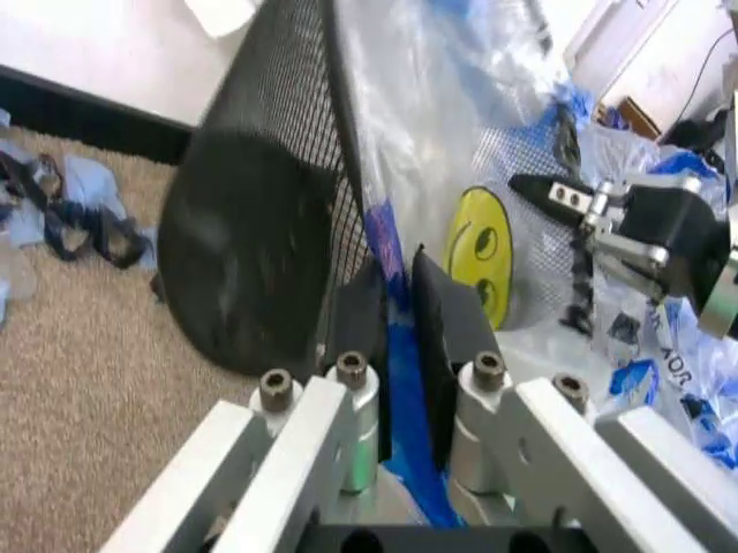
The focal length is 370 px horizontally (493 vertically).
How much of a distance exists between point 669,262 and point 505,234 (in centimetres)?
10.5

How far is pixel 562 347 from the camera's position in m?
0.227

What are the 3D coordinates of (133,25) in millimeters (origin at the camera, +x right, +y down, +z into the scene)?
(-247, -199, 392)

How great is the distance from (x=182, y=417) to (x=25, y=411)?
115mm

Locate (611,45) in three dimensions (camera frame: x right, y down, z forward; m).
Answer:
(1.549, -1.098, 2.359)

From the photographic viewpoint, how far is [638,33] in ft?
7.548

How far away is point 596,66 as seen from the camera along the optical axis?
2.437 m

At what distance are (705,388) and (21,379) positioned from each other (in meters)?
1.001

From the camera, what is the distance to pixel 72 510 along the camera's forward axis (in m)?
0.284

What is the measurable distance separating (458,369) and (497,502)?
2.5cm

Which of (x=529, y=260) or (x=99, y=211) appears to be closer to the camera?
(x=529, y=260)

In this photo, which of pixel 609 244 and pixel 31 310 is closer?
pixel 609 244

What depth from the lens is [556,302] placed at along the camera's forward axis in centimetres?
25.3

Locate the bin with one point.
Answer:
[248, 247]

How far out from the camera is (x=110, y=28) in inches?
15.18

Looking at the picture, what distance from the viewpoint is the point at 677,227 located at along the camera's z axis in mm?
199

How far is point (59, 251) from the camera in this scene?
36.1 centimetres
